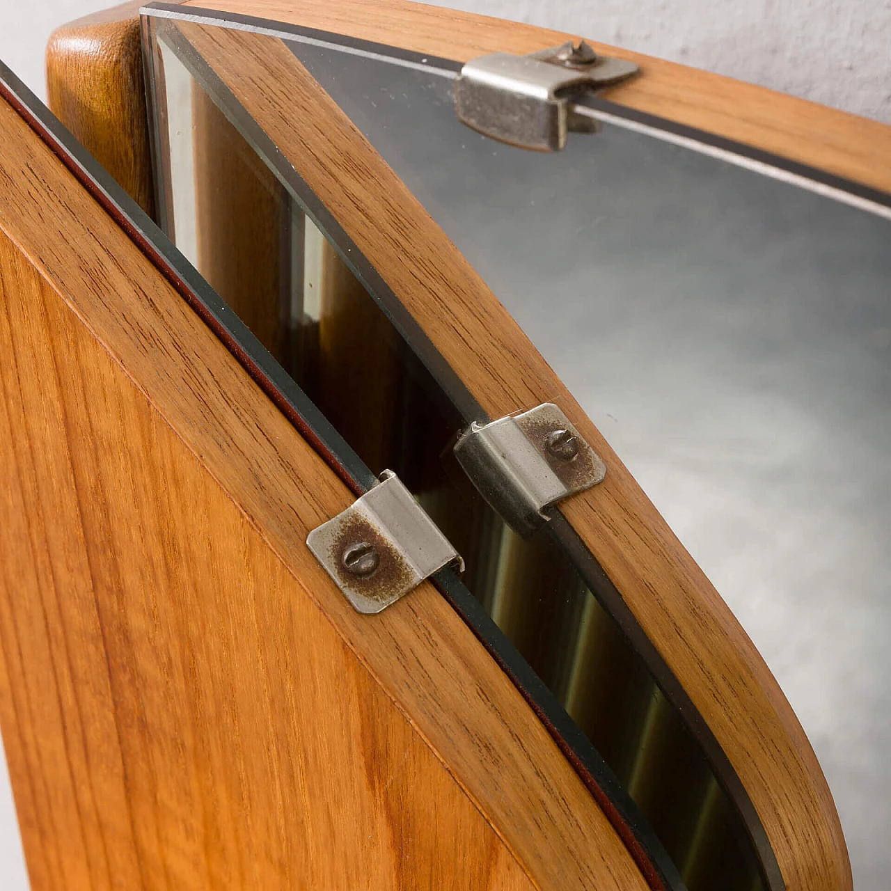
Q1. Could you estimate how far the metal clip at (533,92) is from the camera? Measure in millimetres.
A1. Roughly 196 mm.

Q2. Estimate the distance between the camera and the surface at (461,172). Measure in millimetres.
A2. Roughly 211 mm.

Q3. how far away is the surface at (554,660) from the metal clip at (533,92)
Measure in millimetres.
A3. Roughly 85 mm.

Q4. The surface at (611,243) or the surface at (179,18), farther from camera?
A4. The surface at (179,18).

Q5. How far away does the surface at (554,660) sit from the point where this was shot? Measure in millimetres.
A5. Roughly 220 mm.

